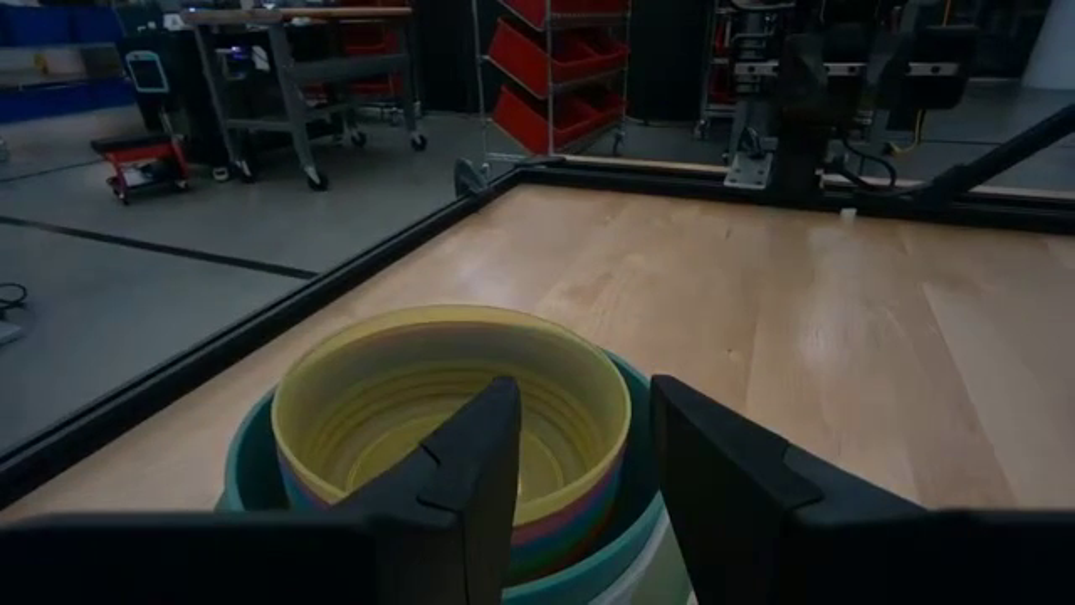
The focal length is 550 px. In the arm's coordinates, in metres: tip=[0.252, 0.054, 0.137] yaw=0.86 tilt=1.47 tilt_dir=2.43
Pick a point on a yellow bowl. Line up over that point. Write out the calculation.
Yellow bowl: at (387, 378)
Going straight down, the gripper lands at: (581, 593)
Gap right in the picture ≈ -0.075 m
Gap up in the picture ≈ 0.101 m
Picture right, in the arm's axes = (cos(yaw), sin(yaw)) = (cos(0.86), sin(0.86)) = (0.652, 0.758)
Picture up, in the arm's axes = (-sin(yaw), cos(yaw)) = (-0.758, 0.652)
Move = gap right * picture right + gap up * picture up = -0.075 * (0.652, 0.758) + 0.101 * (-0.758, 0.652) = (-0.125, 0.009) m
New position = tip + move = (0.252, 0.054) + (-0.125, 0.009) = (0.127, 0.063) m
Distance to move = sqrt((-0.125)^2 + 0.009^2) = 0.125 m
Lined up before moving (within 0.02 m)? 0.125 >= 0.02, so no
